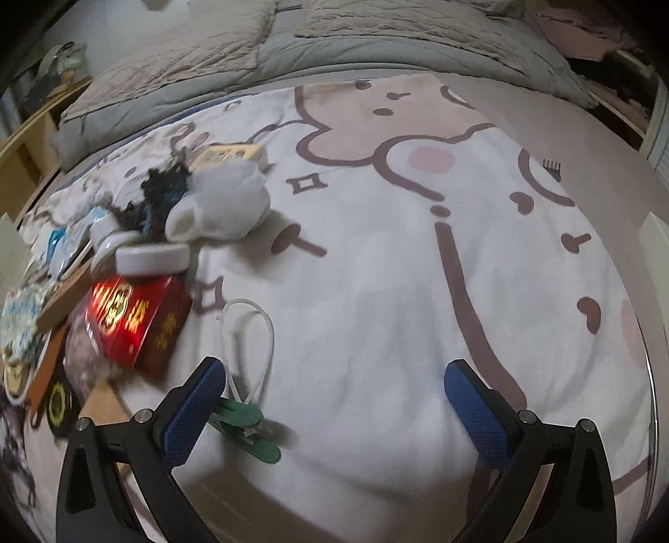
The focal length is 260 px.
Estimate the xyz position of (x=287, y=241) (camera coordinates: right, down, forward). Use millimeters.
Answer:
(-29, -27, 150)

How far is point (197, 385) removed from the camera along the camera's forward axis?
0.081 m

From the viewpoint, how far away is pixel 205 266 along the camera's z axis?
0.146 meters

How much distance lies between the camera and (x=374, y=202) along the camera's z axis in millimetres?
163

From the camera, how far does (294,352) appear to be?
0.373 feet

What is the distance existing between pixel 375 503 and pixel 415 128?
0.299 m

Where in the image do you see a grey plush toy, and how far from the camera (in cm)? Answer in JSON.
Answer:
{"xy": [228, 200], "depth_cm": 12.3}

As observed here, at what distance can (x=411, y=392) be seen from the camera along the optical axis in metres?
0.099

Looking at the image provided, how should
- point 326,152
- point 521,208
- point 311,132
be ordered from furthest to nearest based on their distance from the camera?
point 311,132
point 326,152
point 521,208

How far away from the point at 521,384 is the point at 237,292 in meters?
0.152

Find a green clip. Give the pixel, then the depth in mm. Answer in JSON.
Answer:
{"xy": [247, 425], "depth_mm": 87}

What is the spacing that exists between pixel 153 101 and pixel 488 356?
32.61 inches

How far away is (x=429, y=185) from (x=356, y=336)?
125mm

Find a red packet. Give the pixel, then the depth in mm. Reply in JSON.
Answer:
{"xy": [134, 321], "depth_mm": 103}

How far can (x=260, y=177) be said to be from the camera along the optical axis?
0.125 metres

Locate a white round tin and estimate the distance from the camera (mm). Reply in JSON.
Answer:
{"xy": [151, 257], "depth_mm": 114}

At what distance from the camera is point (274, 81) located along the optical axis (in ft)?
1.570

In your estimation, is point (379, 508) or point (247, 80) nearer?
point (379, 508)

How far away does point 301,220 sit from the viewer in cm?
15.9

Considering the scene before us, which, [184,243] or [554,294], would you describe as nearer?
[554,294]

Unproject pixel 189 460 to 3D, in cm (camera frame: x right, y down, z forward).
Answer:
(-6.8, 8.0, 8.6)
